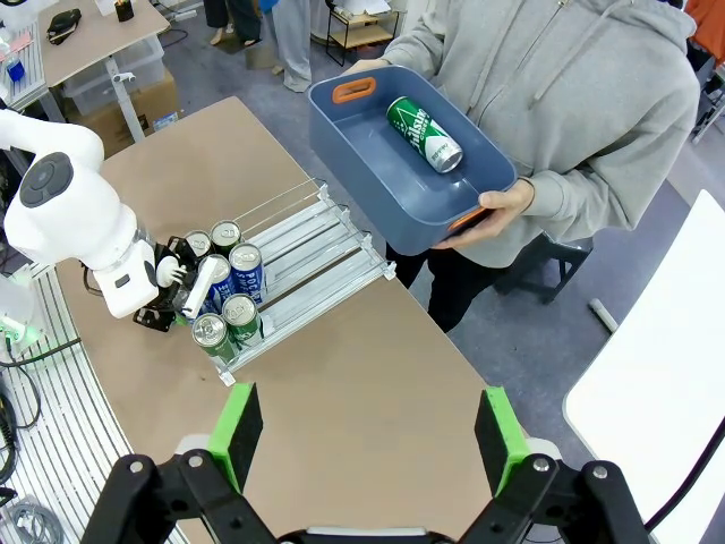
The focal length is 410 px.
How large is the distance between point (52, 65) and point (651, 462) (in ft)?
8.018

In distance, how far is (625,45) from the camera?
0.383 metres

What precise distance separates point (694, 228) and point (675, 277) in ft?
0.891

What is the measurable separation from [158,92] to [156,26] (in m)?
0.434

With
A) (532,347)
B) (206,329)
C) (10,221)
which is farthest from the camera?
(532,347)

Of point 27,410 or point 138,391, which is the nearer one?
point 138,391

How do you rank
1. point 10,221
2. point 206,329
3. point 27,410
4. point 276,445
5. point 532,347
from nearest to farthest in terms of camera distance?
point 10,221, point 206,329, point 276,445, point 27,410, point 532,347

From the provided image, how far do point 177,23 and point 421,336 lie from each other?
10.708 ft

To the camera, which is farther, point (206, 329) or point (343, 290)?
point (343, 290)

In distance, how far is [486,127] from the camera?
610 mm

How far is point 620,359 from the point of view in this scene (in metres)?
0.770

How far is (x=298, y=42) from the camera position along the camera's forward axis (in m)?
1.958

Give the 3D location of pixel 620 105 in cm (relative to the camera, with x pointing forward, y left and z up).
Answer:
(43.5, -34.9, 23.7)

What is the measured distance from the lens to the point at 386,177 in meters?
0.642

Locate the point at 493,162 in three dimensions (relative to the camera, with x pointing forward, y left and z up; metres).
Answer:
(0.585, -0.203, 0.182)

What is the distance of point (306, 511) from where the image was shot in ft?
1.936

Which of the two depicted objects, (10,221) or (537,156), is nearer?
(10,221)

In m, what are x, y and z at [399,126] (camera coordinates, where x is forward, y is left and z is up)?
(0.657, -0.065, 0.264)

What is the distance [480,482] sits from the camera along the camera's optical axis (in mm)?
634

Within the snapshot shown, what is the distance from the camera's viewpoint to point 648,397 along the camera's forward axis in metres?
0.737

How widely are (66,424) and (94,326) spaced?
269 mm

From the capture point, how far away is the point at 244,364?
0.685 metres

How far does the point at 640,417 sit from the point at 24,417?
141.2cm
